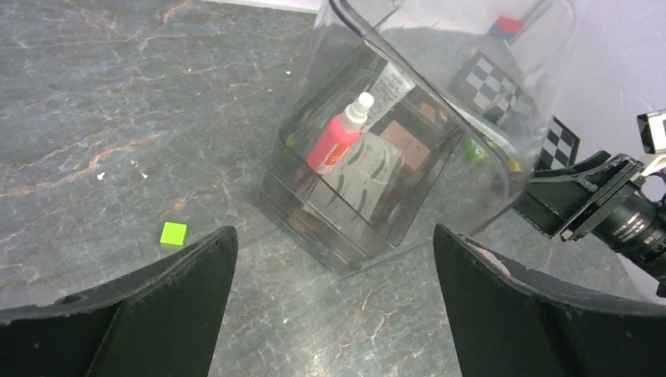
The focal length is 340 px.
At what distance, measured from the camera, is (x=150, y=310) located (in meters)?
0.080

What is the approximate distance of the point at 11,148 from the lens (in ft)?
1.278

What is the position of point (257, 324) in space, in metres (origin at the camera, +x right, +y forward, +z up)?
(-0.098, 0.412, -0.165)

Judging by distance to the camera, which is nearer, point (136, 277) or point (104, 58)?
point (136, 277)

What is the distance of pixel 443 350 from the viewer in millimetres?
487

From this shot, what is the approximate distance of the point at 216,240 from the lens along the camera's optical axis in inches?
4.80

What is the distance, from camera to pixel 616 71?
720 mm

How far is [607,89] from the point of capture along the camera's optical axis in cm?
73.9

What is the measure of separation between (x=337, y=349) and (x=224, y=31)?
52.7cm

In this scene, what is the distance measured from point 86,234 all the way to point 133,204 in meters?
0.057

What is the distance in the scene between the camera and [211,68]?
530mm

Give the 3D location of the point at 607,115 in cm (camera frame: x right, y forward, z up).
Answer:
(59.5, 74.3, 16.3)

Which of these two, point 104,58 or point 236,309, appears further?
point 104,58

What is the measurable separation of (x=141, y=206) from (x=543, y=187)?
0.454 meters

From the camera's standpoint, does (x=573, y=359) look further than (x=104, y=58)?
No

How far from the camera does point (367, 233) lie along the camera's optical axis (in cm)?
34.7

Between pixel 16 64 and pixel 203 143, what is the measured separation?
242 mm

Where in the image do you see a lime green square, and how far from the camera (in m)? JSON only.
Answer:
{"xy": [173, 233], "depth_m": 0.395}
